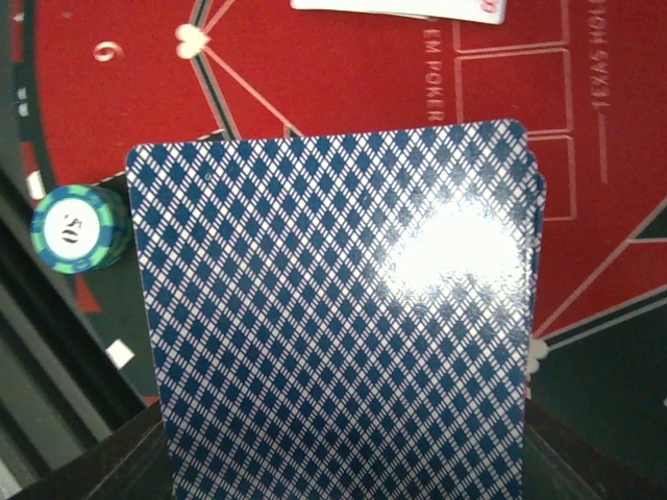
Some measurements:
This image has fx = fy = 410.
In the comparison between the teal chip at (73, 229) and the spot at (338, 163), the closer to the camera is the spot at (338, 163).
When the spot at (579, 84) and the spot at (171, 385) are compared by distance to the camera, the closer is the spot at (171, 385).
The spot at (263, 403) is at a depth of 6.9cm.
